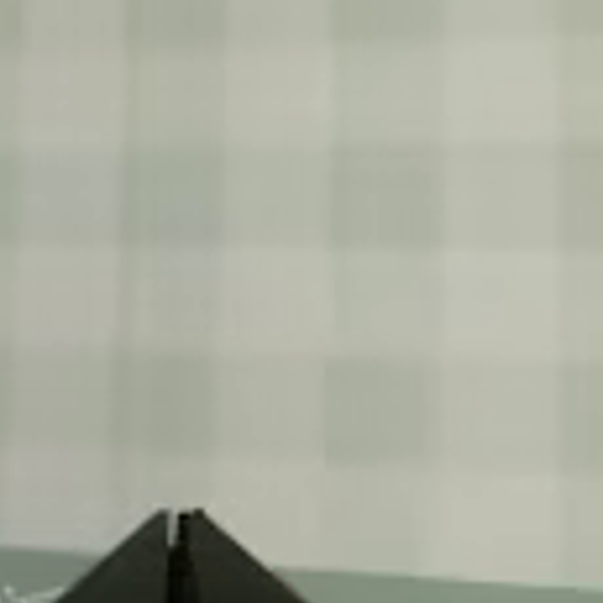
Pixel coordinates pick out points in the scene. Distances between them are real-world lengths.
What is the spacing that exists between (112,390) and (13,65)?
0.132m

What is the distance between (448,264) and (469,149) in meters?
0.042

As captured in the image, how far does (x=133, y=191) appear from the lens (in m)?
0.452

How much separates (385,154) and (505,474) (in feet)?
0.402

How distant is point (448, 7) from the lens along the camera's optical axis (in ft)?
1.471

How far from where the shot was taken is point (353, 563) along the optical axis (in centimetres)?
44.4

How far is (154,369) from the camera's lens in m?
0.450

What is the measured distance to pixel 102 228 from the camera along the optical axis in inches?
17.80

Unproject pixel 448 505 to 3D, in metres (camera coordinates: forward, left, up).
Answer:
(0.440, -0.052, -0.074)

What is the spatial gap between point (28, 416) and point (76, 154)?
0.102m

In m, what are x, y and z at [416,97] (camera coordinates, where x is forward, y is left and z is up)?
(0.442, -0.041, 0.074)

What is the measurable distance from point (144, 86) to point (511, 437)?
18.7cm

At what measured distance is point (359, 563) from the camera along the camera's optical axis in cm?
44.4

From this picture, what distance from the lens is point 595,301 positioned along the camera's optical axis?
0.434 metres

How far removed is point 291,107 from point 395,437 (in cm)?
12.7

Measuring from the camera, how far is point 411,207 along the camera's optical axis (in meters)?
0.442

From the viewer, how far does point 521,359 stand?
17.25 inches

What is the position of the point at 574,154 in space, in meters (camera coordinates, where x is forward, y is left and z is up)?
(0.438, -0.095, 0.052)
